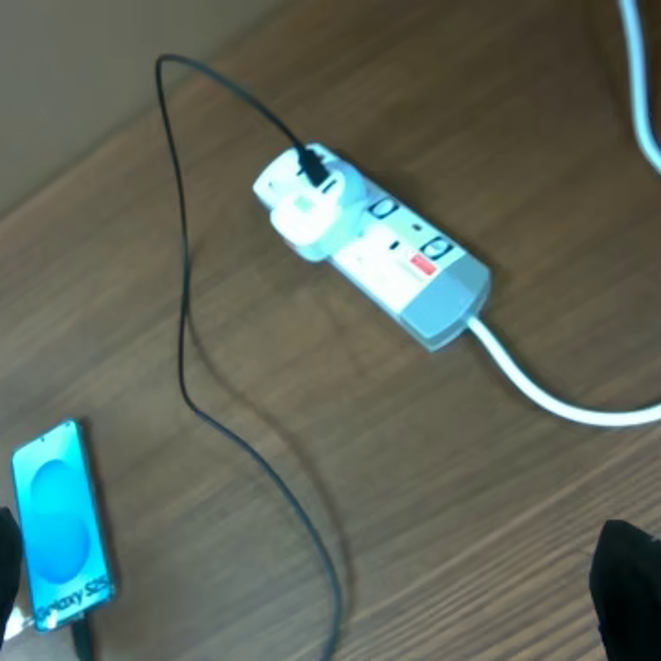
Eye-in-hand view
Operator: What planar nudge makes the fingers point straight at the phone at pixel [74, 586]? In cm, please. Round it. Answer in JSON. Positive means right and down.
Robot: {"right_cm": -17, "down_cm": 27}
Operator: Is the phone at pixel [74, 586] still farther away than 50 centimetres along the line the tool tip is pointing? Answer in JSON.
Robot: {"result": false}
